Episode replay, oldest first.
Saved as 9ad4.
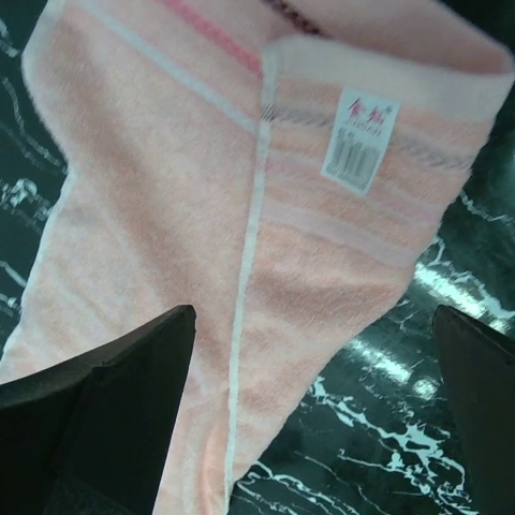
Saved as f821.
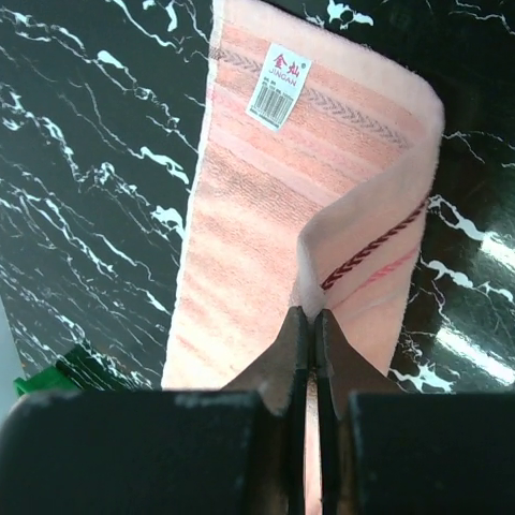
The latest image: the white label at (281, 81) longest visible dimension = 47 millimeters.
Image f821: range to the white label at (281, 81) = 249 millimeters.
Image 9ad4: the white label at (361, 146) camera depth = 195 millimeters.
